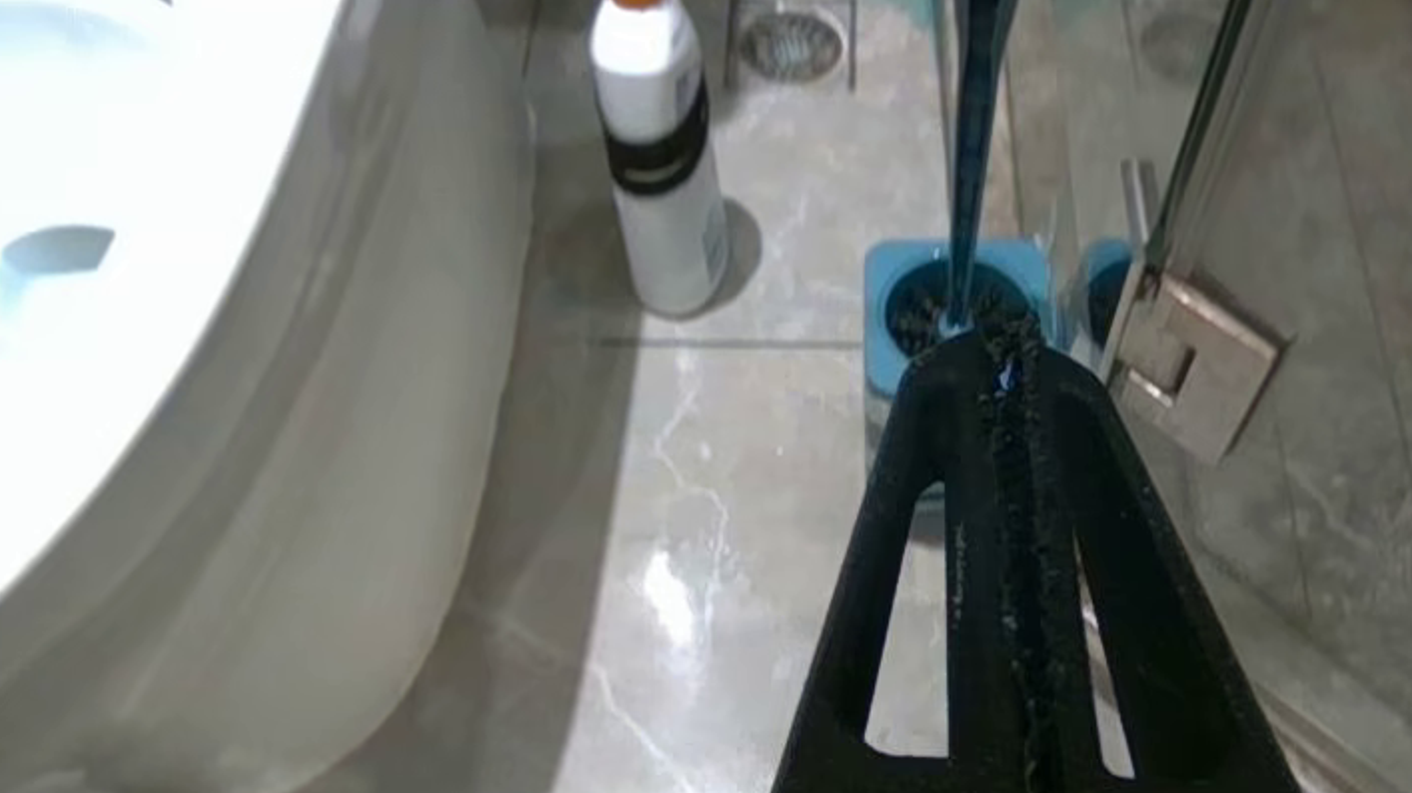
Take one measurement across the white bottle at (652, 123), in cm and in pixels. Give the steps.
Physical size ≈ 5.6 cm
Endpoints: (606, 131), (707, 114)
Apparent size = sqrt((707 - 606)^2 + (131 - 114)^2) = 102 px
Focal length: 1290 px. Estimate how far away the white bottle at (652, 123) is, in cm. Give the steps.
Depth = focal length * physical size / apparent size = 1290 * 5.6 / 102 = 70.8 cm
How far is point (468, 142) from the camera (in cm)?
73.5
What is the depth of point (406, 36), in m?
0.500
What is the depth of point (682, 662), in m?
0.724
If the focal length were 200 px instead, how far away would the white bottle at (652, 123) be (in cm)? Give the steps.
Depth = focal length * physical size / apparent size = 200 * 5.6 / 102 = 11.0 cm
